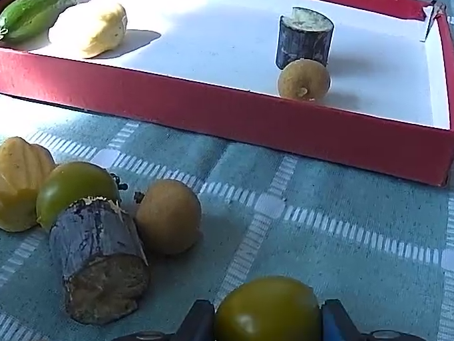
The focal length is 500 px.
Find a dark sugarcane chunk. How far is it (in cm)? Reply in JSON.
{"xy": [101, 266], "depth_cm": 16.3}
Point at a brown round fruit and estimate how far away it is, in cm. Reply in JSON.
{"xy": [168, 216], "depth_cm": 19.2}
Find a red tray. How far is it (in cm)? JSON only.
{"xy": [204, 109], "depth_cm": 25.1}
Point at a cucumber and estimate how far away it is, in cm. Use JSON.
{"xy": [34, 10], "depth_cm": 31.0}
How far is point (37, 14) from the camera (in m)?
0.313
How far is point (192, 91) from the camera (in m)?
0.244
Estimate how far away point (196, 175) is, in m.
0.243
